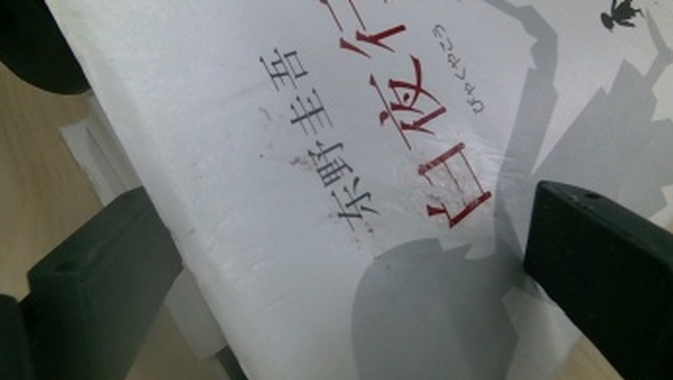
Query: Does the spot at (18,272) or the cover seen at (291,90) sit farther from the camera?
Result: the spot at (18,272)
